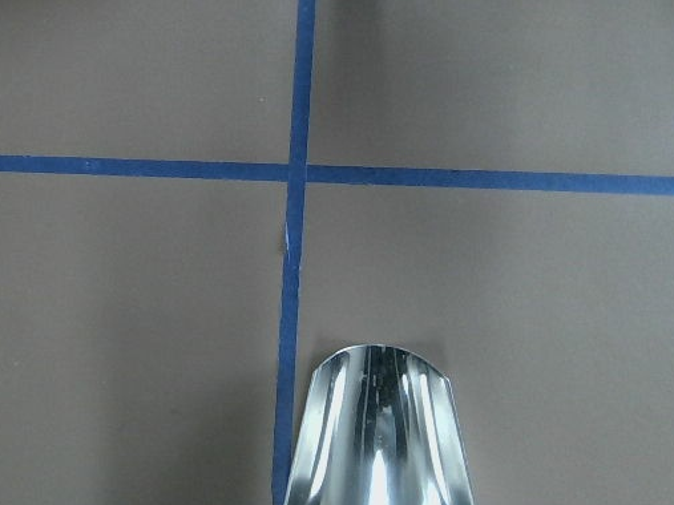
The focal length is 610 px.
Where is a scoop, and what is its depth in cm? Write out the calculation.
Position in the image: (380, 467)
Edges: (294, 459), (465, 459)
Size in the image = 465 - 294 = 171 px
Real size ≈ 8.8 cm
Distance = focal length * real size / size in the image = 610 * 8.8 / 171 = 31.4 cm
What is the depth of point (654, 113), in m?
0.33
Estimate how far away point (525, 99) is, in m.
0.34
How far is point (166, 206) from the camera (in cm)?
35.7
